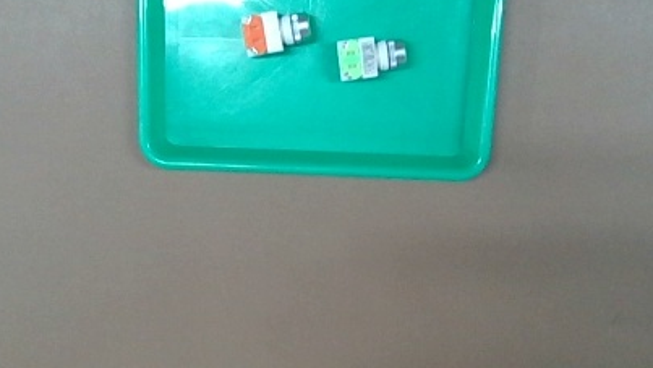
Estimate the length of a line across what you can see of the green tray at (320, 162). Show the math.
Physical span ≈ 33.8 cm
Edge pixels: (137, 32), (501, 41)
Apparent span = √((501 - 137)² + (41 - 32)²) = 364 px
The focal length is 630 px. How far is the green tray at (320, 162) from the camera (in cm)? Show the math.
Distance from the camera = focal length × physical span / apparent span = 630 × 33.8 / 364 = 58.5 cm
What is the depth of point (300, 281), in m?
0.655
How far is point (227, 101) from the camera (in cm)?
61.9
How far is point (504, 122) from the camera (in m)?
0.615
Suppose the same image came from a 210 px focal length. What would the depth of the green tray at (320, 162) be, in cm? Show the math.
Distance from the camera = focal length × physical span / apparent span = 210 × 33.8 / 364 = 19.5 cm
